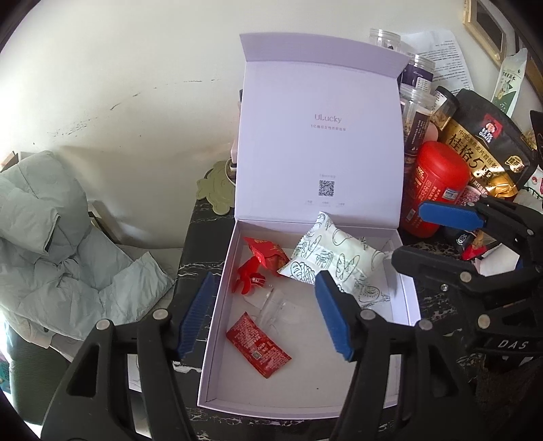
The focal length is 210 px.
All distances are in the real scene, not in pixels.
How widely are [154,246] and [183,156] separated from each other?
44.1 cm

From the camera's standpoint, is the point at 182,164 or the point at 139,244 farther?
the point at 139,244

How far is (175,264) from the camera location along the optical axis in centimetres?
60.1

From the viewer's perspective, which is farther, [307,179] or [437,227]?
[437,227]

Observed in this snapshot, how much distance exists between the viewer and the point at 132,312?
0.440m

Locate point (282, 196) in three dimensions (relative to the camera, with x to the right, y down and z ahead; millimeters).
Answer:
(21, -26, 256)

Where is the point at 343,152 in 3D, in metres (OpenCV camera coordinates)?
(0.098, -0.082, 0.240)

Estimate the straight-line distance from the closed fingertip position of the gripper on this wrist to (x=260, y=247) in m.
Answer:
0.113

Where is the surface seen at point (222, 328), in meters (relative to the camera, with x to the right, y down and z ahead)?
(-0.047, 0.123, 0.205)

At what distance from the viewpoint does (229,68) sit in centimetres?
30.9

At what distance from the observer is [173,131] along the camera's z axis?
40.0cm

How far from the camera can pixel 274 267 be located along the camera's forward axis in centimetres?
23.6

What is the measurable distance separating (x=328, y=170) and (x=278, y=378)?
0.253 meters

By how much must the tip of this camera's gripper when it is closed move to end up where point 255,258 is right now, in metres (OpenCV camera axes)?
(-0.011, 0.016, 0.120)

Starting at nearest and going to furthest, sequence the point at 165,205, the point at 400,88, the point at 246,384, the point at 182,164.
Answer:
1. the point at 246,384
2. the point at 400,88
3. the point at 182,164
4. the point at 165,205

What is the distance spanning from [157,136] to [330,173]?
386 mm

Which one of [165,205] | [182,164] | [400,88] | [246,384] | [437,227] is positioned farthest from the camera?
[165,205]

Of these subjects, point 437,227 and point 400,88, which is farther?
point 437,227

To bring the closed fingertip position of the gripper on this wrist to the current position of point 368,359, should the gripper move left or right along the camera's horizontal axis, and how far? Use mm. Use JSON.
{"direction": "right", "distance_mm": 34}

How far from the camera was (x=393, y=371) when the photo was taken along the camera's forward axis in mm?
166

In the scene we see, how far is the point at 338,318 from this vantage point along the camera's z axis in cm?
7.6

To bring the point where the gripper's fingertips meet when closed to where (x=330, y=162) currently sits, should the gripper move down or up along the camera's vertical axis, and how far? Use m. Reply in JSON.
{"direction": "up", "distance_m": 0.103}

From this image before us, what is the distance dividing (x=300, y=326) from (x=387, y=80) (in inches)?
14.03

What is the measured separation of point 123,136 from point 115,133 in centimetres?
2.6

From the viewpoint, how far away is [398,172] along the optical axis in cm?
23.5

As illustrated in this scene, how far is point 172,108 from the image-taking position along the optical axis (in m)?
0.361

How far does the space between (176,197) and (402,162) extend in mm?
533
